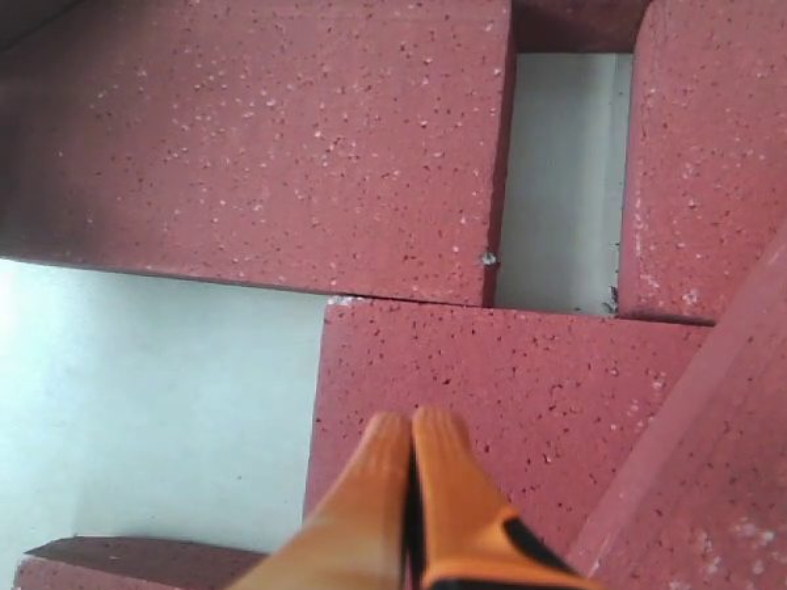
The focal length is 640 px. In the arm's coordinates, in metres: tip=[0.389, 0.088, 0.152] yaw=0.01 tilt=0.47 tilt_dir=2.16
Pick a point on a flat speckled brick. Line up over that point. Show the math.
Flat speckled brick: at (524, 382)
Where the gripper would land: (497, 386)
Offset right in the picture ≈ 0.010 m
Offset up in the picture ≈ 0.002 m
Picture right, in the arm's axes = (cos(yaw), sin(yaw)) = (cos(0.01), sin(0.01)) = (1.000, 0.010)
Picture up, in the arm's axes = (-sin(yaw), cos(yaw)) = (-0.010, 1.000)
Move = offset right × picture right + offset up × picture up = 0.010 × (1.000, 0.010) + 0.002 × (-0.010, 1.000) = (0.010, 0.002) m
New position = tip + move = (0.389, 0.088) + (0.010, 0.002) = (0.399, 0.090) m
Length of the move = √(0.010² + 0.002²) = 0.010 m
Lined up before moving (within 0.02 m)? 0.010 < 0.02, so yes
